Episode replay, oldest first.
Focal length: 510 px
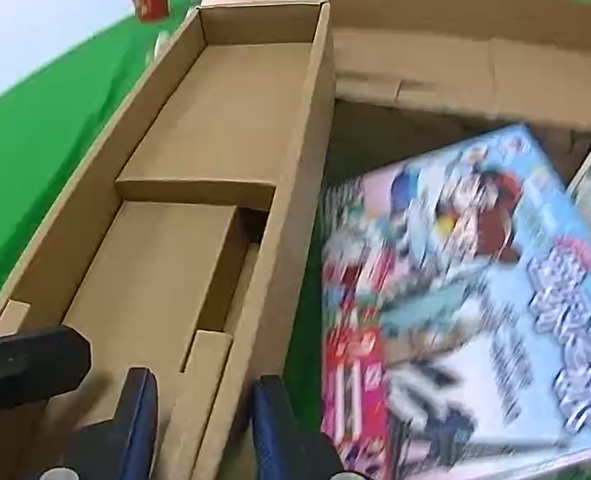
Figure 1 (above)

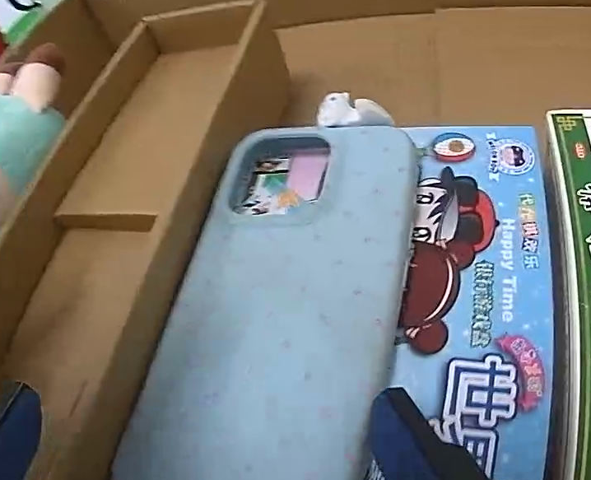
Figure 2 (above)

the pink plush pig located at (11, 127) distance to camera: 202 millimetres.
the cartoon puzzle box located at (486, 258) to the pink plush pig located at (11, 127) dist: 204 millimetres.
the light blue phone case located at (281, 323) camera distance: 150 millimetres.
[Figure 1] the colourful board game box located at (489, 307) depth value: 183 millimetres.
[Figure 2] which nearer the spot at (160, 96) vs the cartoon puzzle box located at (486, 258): The cartoon puzzle box located at (486, 258).
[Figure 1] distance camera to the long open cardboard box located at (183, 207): 186 millimetres.
